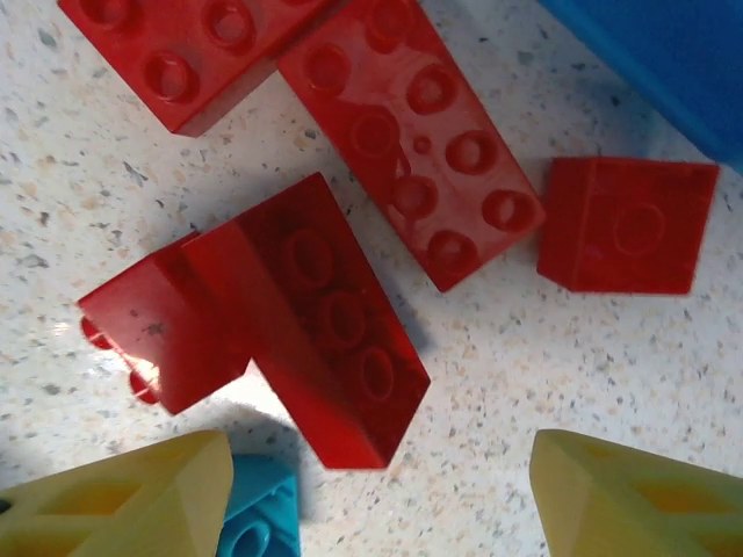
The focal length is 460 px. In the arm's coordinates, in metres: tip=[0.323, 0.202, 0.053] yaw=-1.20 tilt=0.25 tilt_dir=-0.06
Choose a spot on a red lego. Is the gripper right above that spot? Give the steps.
Red lego: pixel (625, 219)
Going straight down, the gripper lands at: (376, 433)
Error right in the image ~ 0.059 m
Error up in the image ~ 0.045 m
Image right, in the arm's axes = (cos(yaw), sin(yaw)) = (cos(-1.20), sin(-1.20)) = (0.362, -0.932)
Image up, in the arm's axes = (-sin(yaw), cos(yaw)) = (0.932, 0.362)
Move = error right * image right + error up * image up = 0.059 * (0.362, -0.932) + 0.045 * (0.932, 0.362) = (0.063, -0.039) m
Target = tip + move = (0.323, 0.202) + (0.063, -0.039) = (0.386, 0.163) m
Length of the move = sqrt(0.063**2 + (-0.039)**2) = 0.074 m
Lined up (within 0.02 m)? 0.074 >= 0.02, so no
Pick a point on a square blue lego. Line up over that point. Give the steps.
Square blue lego: pixel (261, 516)
Going straight down, the gripper lands at: (376, 433)
Error right in the image ~ -0.030 m
Error up in the image ~ -0.037 m
Image right, in the arm's axes = (cos(yaw), sin(yaw)) = (cos(-1.20), sin(-1.20)) = (0.362, -0.932)
Image up, in the arm's axes = (-sin(yaw), cos(yaw)) = (0.932, 0.362)
Move = error right * image right + error up * image up = -0.030 * (0.362, -0.932) + (-0.037) * (0.932, 0.362) = (-0.045, 0.015) m
Target = tip + move = (0.323, 0.202) + (-0.045, 0.015) = (0.278, 0.217) m
Length of the move = sqrt((-0.045)**2 + 0.015**2) = 0.047 m
Lined up already (within 0.02 m)? 0.047 >= 0.02, so no
